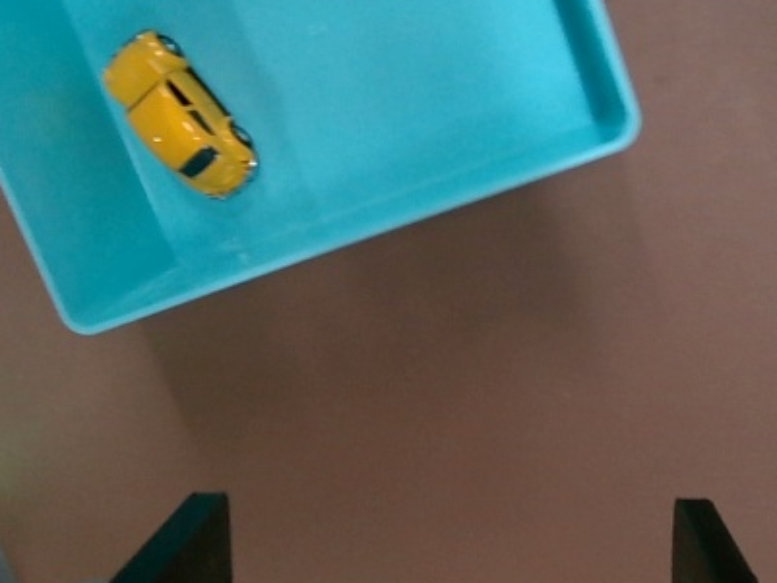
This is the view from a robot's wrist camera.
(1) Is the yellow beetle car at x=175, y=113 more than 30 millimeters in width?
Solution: Yep
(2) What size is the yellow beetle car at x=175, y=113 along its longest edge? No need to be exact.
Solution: 107 millimeters
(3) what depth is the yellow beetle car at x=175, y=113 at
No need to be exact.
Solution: 438 millimeters
